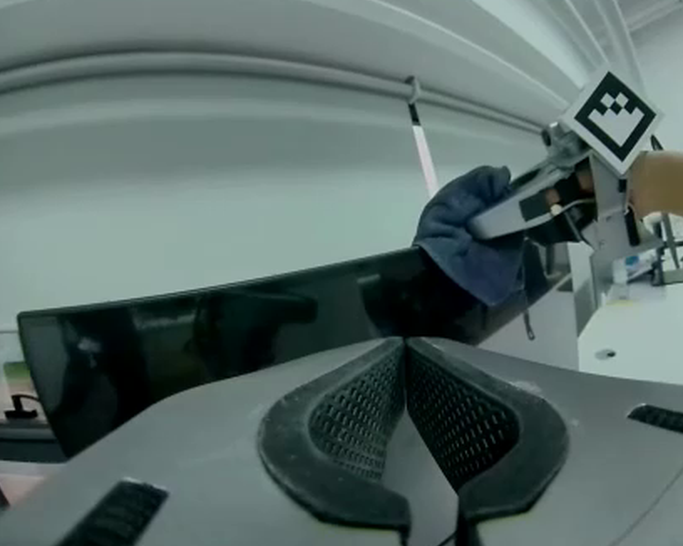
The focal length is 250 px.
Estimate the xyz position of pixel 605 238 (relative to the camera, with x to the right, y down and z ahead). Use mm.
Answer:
(222, -17, 144)

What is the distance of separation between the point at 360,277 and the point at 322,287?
1.16 inches

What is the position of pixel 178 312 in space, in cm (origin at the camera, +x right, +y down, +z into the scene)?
(-9.4, 2.5, 14.3)

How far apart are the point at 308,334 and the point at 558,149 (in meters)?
0.26

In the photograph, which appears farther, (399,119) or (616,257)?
(399,119)

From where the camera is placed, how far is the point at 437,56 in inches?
22.91

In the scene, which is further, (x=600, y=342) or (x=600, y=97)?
(x=600, y=342)

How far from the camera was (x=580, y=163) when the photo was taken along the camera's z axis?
125mm

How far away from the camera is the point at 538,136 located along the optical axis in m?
1.12

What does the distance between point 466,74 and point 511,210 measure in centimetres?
89.8

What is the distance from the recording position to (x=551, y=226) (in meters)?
0.20

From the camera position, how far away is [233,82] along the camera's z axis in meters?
0.54

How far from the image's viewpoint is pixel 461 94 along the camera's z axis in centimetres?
80.7

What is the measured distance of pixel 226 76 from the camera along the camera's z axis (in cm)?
53.3

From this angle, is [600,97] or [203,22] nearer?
[600,97]

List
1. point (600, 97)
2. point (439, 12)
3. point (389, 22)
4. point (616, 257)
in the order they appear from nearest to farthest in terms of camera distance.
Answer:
point (600, 97)
point (616, 257)
point (389, 22)
point (439, 12)

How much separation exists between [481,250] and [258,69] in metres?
0.71

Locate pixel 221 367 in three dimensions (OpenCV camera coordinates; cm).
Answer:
(-7.2, 5.8, 15.2)

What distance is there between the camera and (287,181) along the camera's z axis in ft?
1.96

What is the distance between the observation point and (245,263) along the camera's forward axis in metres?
0.56

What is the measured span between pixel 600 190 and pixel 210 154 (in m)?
0.68

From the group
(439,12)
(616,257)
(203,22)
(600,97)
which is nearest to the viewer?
(600,97)

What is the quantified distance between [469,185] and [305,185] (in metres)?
0.47
